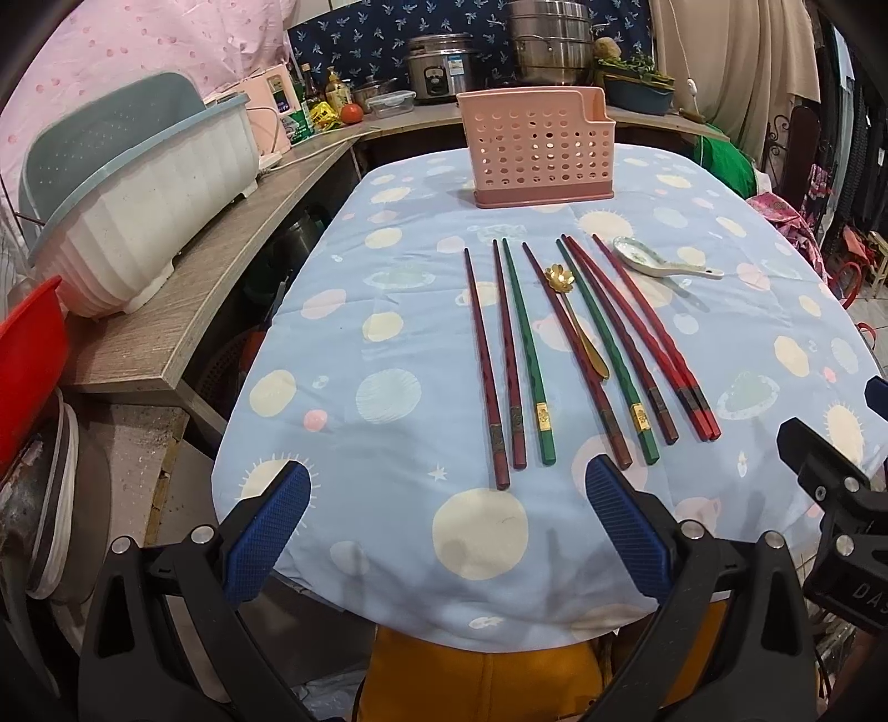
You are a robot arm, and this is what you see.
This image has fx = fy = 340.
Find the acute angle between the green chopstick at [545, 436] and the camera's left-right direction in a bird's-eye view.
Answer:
90 deg
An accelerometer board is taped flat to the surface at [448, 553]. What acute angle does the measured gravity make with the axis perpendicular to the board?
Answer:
0 deg
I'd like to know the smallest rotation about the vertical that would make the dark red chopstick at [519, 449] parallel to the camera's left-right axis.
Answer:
88 deg
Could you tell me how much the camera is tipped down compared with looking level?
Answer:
50 deg
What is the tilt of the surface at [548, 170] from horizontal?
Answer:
90 deg
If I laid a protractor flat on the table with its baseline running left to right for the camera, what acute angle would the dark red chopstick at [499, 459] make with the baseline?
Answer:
87 deg
